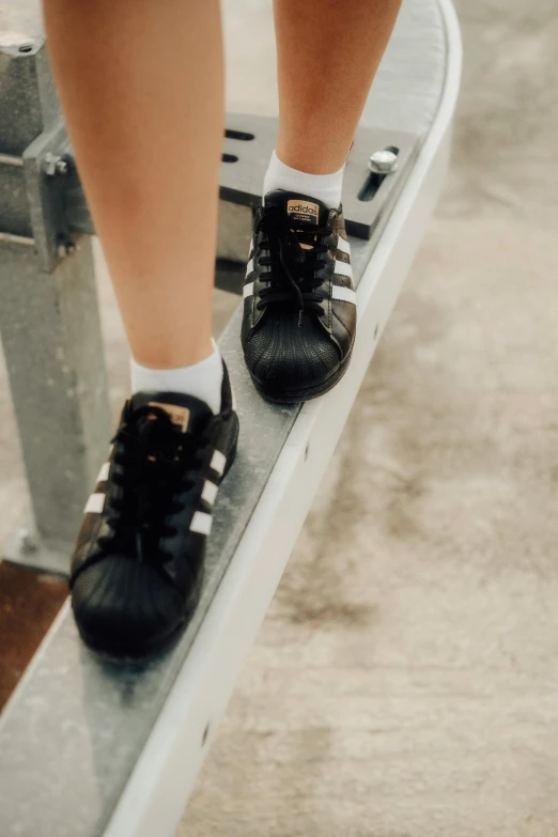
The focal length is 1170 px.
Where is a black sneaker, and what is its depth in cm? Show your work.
Position in the image: (151, 523)
Endpoints: (110, 655), (223, 365)
Size in pixels = sqrt((223 - 110)**2 + (655 - 365)**2) = 311 px
Physical size ~ 24.9 cm
Depth = focal length * physical size / size in pixels = 1170 * 24.9 / 311 = 93.7 cm
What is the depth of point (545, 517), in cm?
154.8
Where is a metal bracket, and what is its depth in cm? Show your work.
Position in the image: (48, 196)
Endpoints: (46, 130), (50, 272)
Size in pixels = sqrt((50 - 46)**2 + (272 - 130)**2) = 142 px
Physical size ~ 14.4 cm
Depth = focal length * physical size / size in pixels = 1170 * 14.4 / 142 = 118.6 cm
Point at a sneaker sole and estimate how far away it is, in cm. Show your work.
Position in the image: (187, 610)
Endpoints: (129, 664), (236, 416)
Size in pixels = sqrt((236 - 129)**2 + (664 - 416)**2) = 270 px
Physical size ~ 21.2 cm
Depth = focal length * physical size / size in pixels = 1170 * 21.2 / 270 = 91.9 cm
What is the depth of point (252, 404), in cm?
113.7
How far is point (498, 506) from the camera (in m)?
1.563
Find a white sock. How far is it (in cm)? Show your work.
Position in the image: (184, 380)
Endpoints: (132, 377), (221, 381)
Size in pixels = sqrt((221 - 132)**2 + (381 - 377)**2) = 89 px
Physical size ~ 7.5 cm
Depth = focal length * physical size / size in pixels = 1170 * 7.5 / 89 = 98.6 cm
